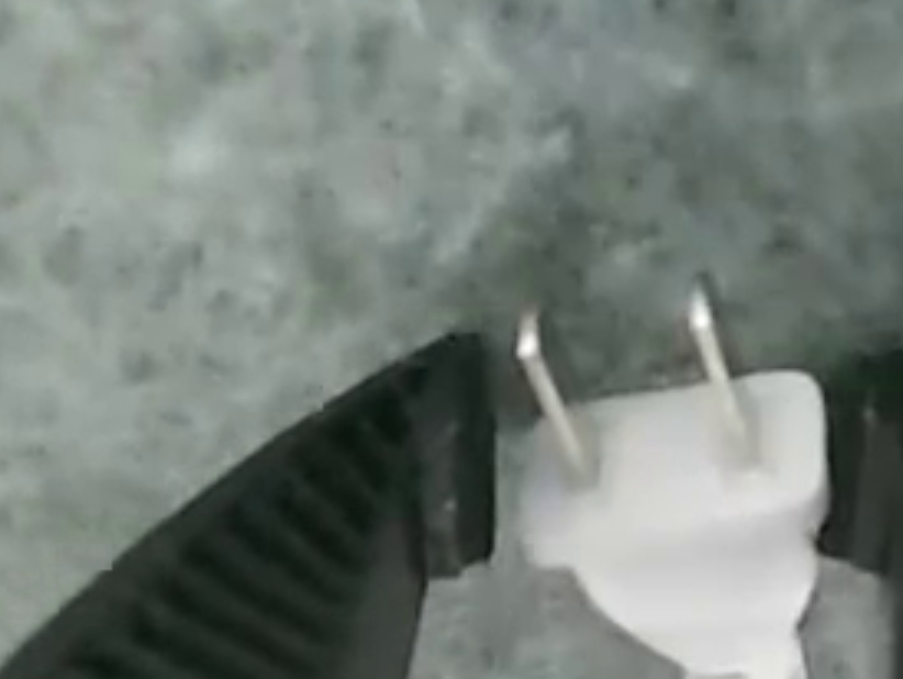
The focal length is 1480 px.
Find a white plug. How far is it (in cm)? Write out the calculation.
Pixel: (677, 502)
Opposite edges: (522, 534), (815, 529)
Span in the image = √((815 − 522)² + (534 − 529)²) = 293 px
Real span ≈ 2.6 cm
Distance = focal length × real span / span in the image = 1480 × 2.6 / 293 = 13.1 cm
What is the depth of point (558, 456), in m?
0.131
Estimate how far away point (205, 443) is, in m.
0.133
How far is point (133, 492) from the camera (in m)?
0.135
